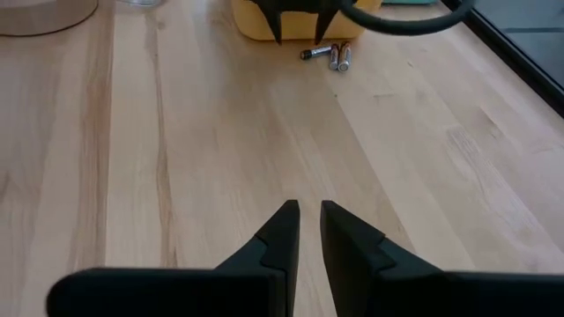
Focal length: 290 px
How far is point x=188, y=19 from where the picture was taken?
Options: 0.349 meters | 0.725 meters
0.349 meters
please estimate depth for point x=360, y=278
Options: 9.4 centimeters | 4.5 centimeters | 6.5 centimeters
6.5 centimeters
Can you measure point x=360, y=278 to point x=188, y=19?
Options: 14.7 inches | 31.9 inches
14.7 inches
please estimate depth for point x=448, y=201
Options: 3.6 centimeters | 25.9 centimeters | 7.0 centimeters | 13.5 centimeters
25.9 centimeters
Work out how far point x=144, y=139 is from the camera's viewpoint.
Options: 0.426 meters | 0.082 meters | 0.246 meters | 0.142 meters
0.246 meters
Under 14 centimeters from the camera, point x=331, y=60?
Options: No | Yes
No
